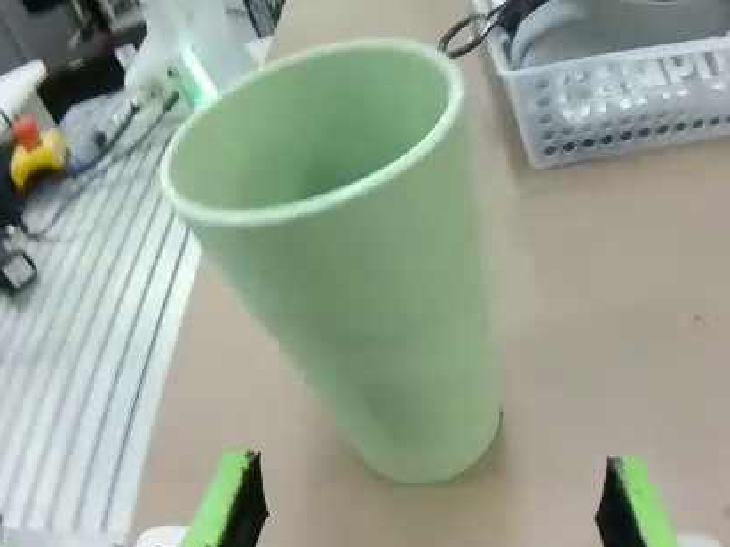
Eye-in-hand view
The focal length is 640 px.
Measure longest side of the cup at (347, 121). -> about 13.9cm
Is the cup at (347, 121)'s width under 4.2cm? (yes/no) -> no
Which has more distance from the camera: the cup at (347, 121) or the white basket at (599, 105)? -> the white basket
